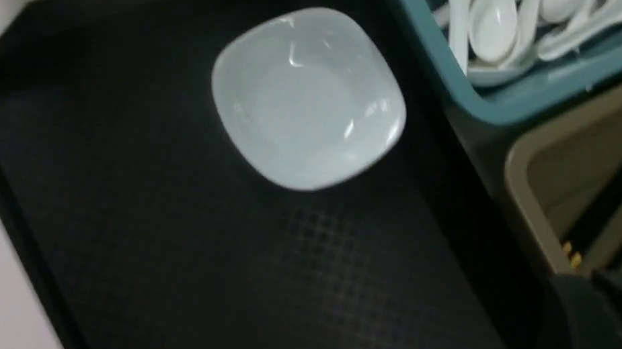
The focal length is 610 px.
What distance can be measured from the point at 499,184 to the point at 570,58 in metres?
0.116

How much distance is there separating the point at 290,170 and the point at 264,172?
0.020m

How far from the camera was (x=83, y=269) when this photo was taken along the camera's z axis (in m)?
0.406

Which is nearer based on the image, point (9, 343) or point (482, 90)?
point (9, 343)

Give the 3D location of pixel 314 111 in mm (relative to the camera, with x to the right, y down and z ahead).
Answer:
(2, -46, 443)

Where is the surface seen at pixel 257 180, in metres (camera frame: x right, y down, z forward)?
(-0.037, 0.004, 0.435)

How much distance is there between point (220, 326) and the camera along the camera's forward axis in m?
0.413

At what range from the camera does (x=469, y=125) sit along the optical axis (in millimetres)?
468

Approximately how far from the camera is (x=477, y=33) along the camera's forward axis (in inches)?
17.80

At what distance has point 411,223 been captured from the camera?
0.448 metres

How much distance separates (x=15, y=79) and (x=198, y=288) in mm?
182

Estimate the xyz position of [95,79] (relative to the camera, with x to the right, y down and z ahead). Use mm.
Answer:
(-145, -65, 428)

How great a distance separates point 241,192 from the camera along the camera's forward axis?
43.1 centimetres

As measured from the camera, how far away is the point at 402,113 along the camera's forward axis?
16.90 inches

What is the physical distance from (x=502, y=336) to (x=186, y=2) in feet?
1.094

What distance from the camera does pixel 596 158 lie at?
1.585ft

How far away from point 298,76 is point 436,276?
17.9 centimetres

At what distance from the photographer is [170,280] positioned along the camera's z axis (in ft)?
1.355

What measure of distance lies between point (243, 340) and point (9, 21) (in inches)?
10.47
